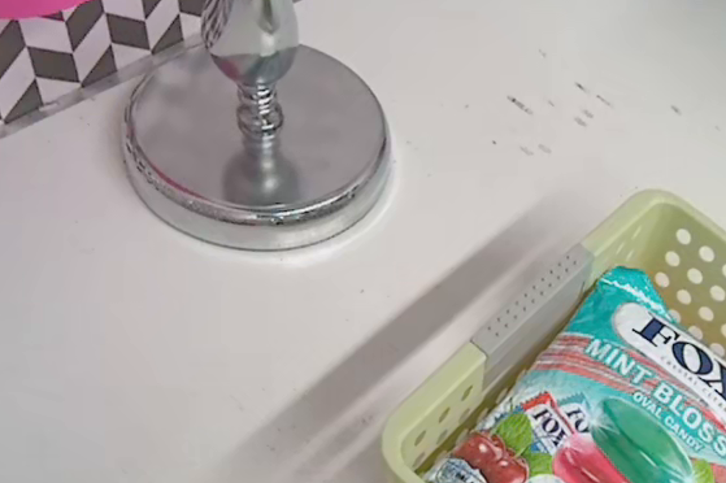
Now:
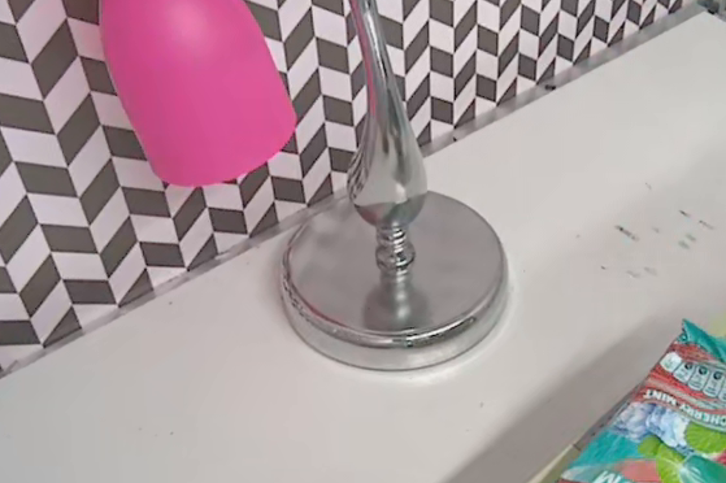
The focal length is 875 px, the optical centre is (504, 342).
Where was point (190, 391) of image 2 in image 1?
[20, 270]
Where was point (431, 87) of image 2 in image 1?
out of view
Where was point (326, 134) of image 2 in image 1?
out of view
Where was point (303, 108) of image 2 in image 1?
out of view
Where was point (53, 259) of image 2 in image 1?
out of view
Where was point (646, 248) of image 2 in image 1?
[541, 123]
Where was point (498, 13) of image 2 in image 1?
out of view
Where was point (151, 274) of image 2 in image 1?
out of view
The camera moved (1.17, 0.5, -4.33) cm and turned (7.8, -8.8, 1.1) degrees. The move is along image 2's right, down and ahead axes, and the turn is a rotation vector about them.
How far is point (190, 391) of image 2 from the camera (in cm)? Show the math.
In image 1: (20, 270)
Lens distortion: small
Without the rotation = (20, 270) rotated by (-7.8, 8.8, -1.1) degrees = (183, 398)
Parallax in x = 183 - 190 = -7 px, too small to triangulate
Depth by eye ~ 51.5 cm
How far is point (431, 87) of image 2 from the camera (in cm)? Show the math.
In image 1: out of view, so can't triangulate
Depth by eye ~ 66.8 cm
